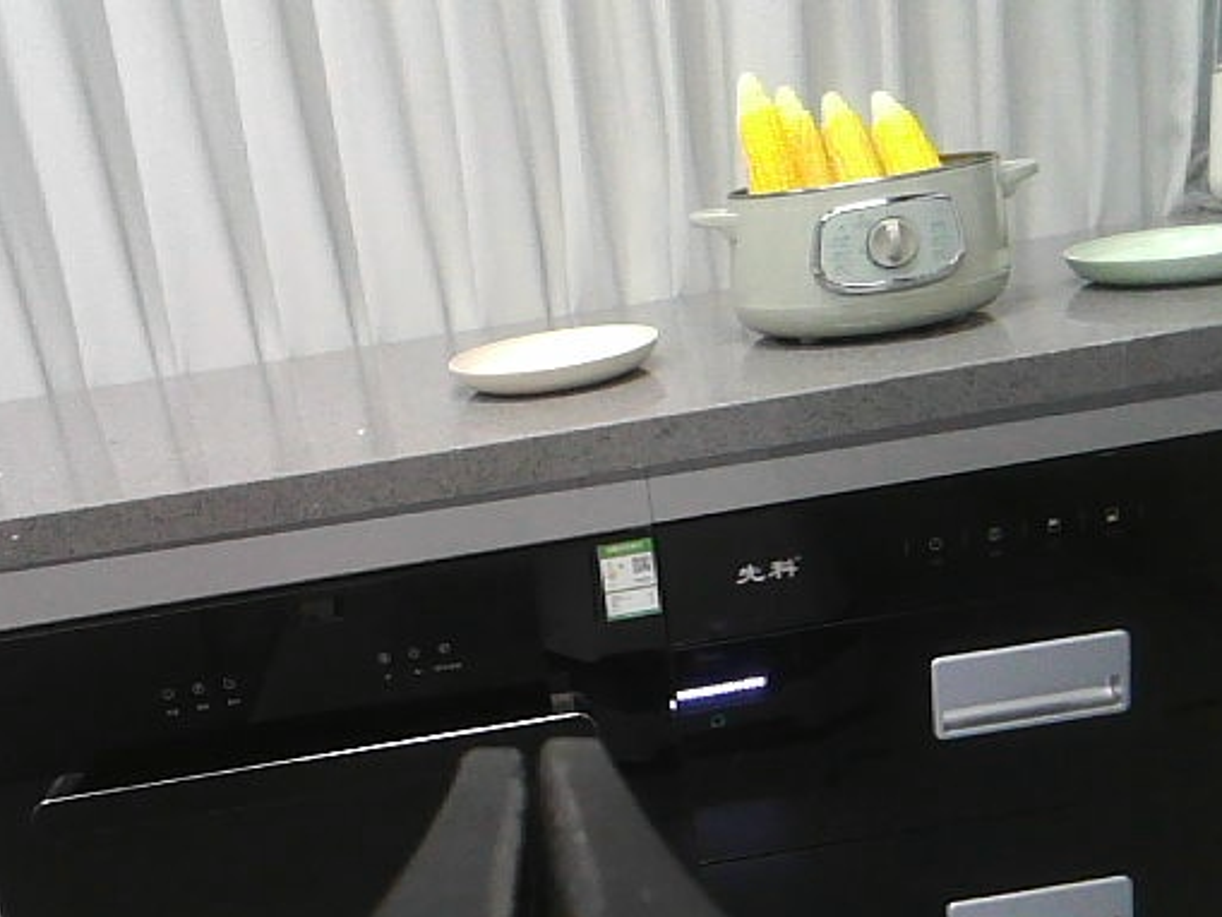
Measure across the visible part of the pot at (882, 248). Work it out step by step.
Real span ≈ 23.4 cm
Opposite edges: (731, 275), (1005, 228)
Span in the image = √((1005 − 731)² + (275 − 228)²) = 278 px
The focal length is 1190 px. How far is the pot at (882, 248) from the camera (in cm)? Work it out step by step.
Depth = focal length × real span / span in the image = 1190 × 23.4 / 278 = 100.2 cm
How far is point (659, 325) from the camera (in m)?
1.326
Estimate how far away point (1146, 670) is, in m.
1.011
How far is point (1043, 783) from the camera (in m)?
1.041
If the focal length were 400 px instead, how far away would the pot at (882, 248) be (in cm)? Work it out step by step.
Depth = focal length × real span / span in the image = 400 × 23.4 / 278 = 33.7 cm
